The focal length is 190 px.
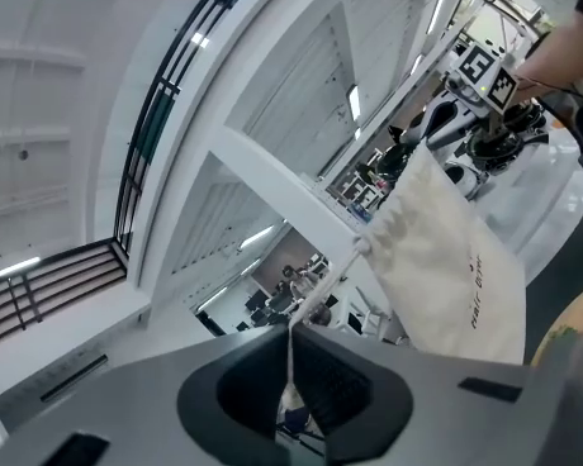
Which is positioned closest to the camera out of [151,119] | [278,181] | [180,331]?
[278,181]

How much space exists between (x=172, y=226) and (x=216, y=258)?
87.39 inches

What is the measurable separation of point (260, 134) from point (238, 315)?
219.34 inches

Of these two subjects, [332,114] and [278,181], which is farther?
[332,114]

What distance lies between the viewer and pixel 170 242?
1.711 metres

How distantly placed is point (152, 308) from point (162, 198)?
198.9 centimetres

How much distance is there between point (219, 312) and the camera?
5582mm

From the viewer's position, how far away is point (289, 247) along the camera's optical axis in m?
6.218

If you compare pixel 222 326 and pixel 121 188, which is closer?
pixel 121 188

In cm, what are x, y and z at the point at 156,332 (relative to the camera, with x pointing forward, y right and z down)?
(288.8, -249.3, 186.2)

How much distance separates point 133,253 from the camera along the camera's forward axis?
1.847 meters

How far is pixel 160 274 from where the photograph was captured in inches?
77.68

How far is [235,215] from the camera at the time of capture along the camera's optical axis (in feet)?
10.565

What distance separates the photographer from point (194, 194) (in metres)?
1.519

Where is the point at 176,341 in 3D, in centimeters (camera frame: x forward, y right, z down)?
(304.4, -217.0, 207.6)

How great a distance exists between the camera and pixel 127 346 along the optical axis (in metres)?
2.350

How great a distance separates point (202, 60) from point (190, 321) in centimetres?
427.8

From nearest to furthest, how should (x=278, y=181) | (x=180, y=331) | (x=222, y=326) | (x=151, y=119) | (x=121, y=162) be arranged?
(x=278, y=181) < (x=151, y=119) < (x=180, y=331) < (x=121, y=162) < (x=222, y=326)

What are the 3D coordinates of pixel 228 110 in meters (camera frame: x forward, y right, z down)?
(1.132, -0.424, -0.832)

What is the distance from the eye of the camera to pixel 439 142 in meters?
0.260

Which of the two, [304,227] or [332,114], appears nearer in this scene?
[304,227]

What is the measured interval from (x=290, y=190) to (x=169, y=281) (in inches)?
106.19

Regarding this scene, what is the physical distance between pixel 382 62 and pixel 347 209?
11.020 ft
